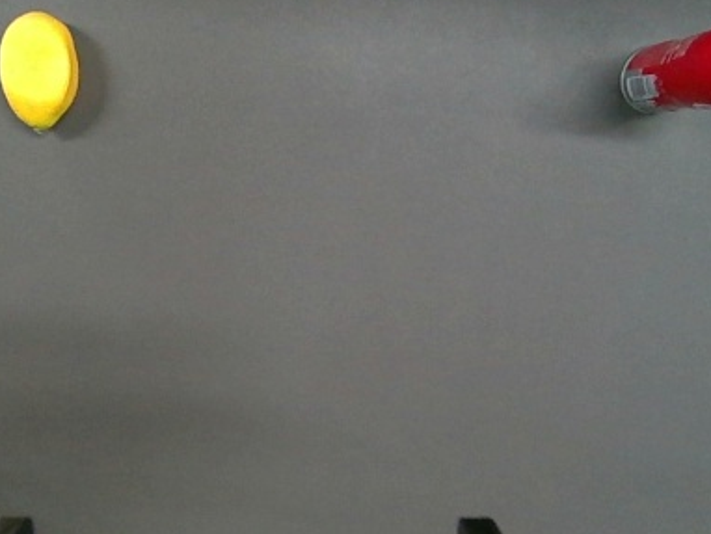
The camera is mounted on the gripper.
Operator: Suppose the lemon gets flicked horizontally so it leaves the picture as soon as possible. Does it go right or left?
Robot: left
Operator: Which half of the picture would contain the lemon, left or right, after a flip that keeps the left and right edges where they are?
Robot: left
